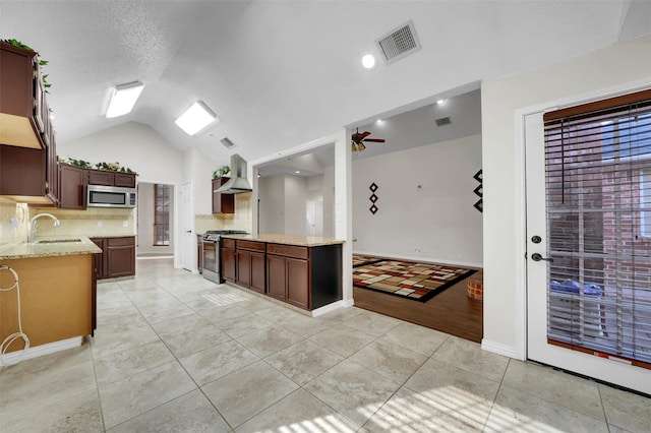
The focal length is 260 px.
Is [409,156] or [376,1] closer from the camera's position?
[376,1]

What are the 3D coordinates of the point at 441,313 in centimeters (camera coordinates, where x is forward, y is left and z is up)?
(329, -147, -123)

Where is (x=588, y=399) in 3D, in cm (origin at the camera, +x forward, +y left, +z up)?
(172, -174, -122)

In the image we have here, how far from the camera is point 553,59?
6.70 feet

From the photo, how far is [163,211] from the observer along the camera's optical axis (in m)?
9.68

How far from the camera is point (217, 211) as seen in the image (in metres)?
6.13

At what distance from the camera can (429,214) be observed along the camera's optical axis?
6.89m

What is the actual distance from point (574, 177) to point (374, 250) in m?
6.17

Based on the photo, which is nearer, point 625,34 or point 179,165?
point 625,34

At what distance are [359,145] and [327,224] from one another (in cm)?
476

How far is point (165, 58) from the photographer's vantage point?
11.2ft

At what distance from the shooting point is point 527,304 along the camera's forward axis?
221cm

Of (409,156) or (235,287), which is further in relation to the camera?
(409,156)

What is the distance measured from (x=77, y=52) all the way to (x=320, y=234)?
845 centimetres

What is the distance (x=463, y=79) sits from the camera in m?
2.45

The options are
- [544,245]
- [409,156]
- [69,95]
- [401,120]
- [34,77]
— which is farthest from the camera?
[409,156]

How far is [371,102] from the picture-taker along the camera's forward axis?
121 inches

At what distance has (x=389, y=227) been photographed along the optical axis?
7.70 m

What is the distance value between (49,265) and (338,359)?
9.15 ft

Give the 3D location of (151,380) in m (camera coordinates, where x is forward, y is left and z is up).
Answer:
(1.95, 1.31, -1.23)

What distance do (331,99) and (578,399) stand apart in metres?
3.52

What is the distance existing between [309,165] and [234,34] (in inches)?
223

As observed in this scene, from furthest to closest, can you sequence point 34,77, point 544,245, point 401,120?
point 401,120 → point 544,245 → point 34,77
